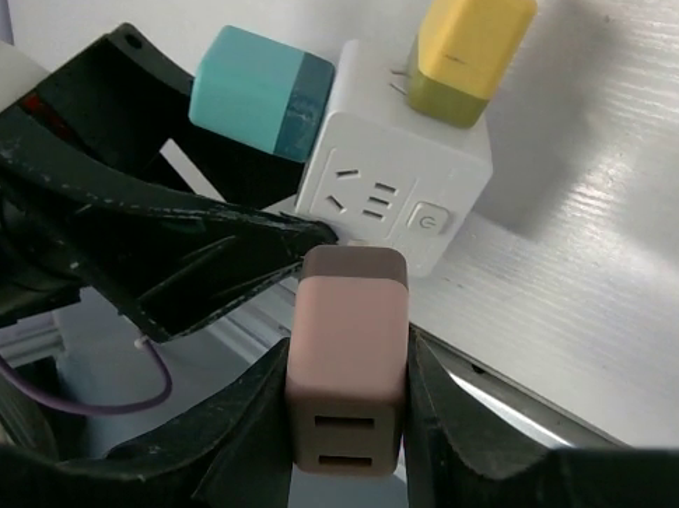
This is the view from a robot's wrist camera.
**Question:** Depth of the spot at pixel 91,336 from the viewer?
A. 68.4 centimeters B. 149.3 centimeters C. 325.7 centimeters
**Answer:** A

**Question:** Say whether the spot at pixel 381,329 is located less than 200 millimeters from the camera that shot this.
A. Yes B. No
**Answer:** A

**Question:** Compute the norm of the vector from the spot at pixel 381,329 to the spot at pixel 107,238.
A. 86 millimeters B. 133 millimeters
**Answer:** B

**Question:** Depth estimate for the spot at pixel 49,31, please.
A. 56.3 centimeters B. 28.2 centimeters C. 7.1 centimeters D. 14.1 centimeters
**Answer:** A

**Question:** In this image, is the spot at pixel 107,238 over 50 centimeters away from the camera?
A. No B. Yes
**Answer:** A

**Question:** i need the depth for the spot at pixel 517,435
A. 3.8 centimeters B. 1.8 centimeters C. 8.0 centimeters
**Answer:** C

